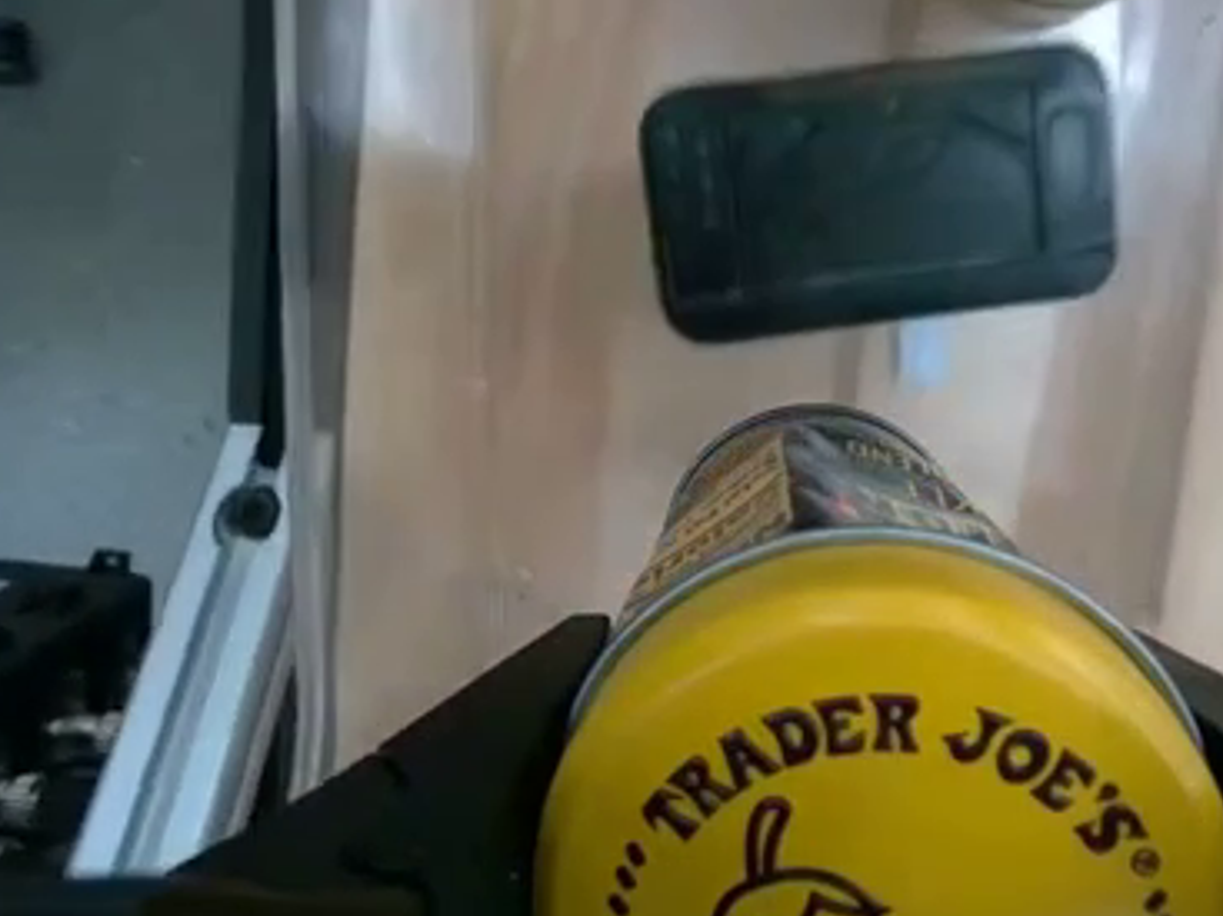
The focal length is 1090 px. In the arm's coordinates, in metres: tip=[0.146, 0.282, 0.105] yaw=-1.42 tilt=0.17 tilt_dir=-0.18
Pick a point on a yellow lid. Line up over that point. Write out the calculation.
Yellow lid: at (888, 864)
Going straight down, the gripper lands at: (855, 669)
Offset right in the picture ≈ -0.004 m
Offset up in the picture ≈ 0.004 m
Picture right, in the arm's axes = (cos(yaw), sin(yaw)) = (cos(-1.42), sin(-1.42)) = (0.150, -0.989)
Picture up, in the arm's axes = (-sin(yaw), cos(yaw)) = (0.989, 0.150)
Move = offset right × picture right + offset up × picture up = -0.004 × (0.150, -0.989) + 0.004 × (0.989, 0.150) = (0.003, 0.005) m
Goal = tip + move = (0.146, 0.282) + (0.003, 0.005) = (0.149, 0.287) m
Distance to move = √(0.003² + 0.005²) = 0.006 m
Lined up before the move (within 0.02 m)? 0.006 < 0.02, so yes
